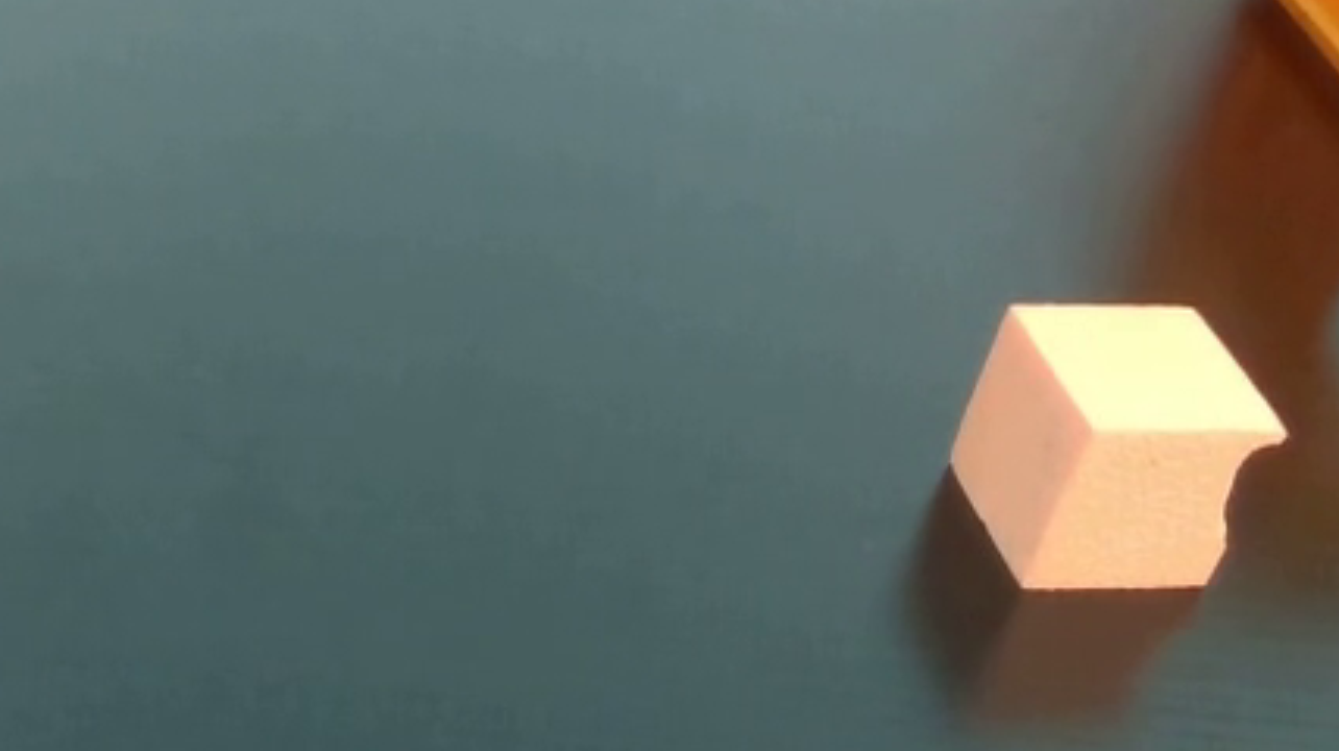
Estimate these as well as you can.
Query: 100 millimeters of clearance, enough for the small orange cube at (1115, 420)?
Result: yes
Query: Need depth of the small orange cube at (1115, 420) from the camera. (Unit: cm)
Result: 32.5 centimeters
